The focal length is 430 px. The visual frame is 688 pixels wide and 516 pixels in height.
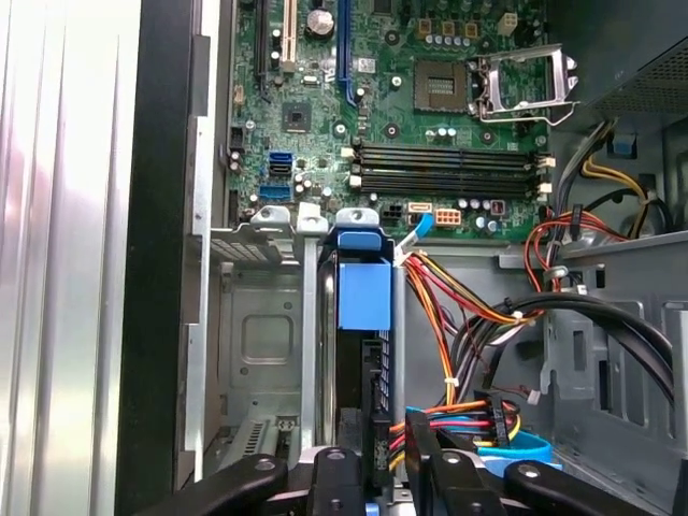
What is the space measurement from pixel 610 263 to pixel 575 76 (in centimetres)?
14.8

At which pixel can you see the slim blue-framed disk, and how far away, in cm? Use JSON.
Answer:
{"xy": [362, 296], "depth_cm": 17.2}

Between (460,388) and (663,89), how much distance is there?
245mm

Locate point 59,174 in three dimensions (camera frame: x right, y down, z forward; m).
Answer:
(-0.217, -0.068, 0.321)

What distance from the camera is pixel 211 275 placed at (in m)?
0.295

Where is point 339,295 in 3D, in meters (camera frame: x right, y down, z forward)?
(-0.002, 0.013, 0.171)

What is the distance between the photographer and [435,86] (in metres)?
0.337

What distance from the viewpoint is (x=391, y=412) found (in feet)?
0.569

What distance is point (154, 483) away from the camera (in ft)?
0.469

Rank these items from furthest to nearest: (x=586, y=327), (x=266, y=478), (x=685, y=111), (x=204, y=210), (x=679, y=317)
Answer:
(x=685, y=111) → (x=586, y=327) → (x=679, y=317) → (x=204, y=210) → (x=266, y=478)

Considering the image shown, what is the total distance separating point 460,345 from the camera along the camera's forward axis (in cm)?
28.8

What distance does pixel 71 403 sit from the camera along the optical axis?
307mm

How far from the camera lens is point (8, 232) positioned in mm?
313

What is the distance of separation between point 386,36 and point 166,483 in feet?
1.097

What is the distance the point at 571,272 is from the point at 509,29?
200 mm

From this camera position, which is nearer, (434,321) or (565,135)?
(434,321)

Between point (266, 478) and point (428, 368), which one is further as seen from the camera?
point (428, 368)

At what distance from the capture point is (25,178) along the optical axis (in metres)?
0.318
